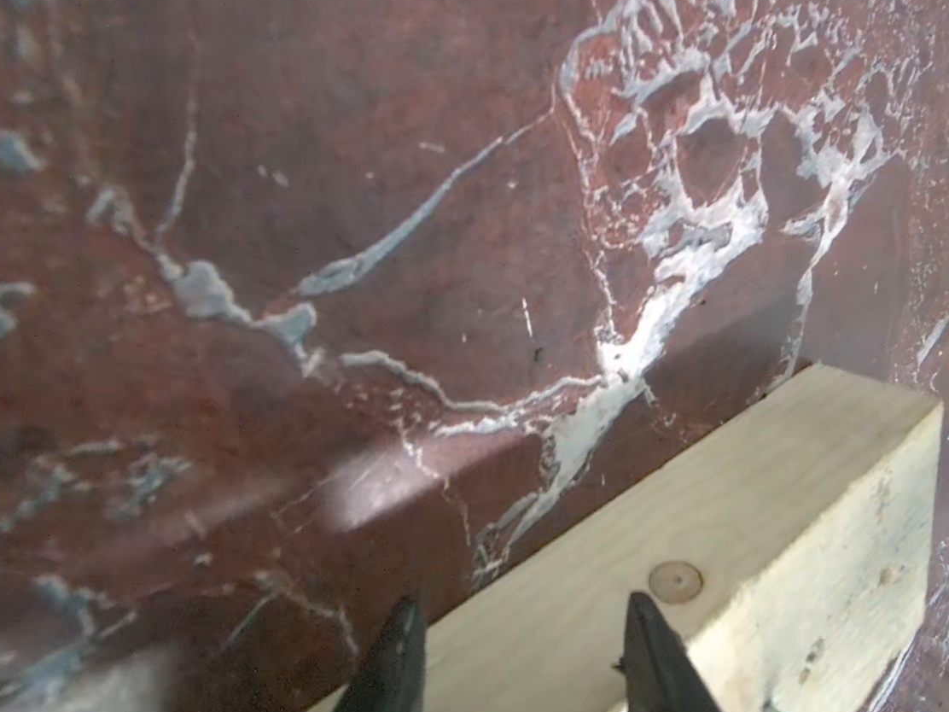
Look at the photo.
Input: Sideways, where's the wooden block compared to the fingertips? (Unit: cm)
Output: right by 6.5 cm
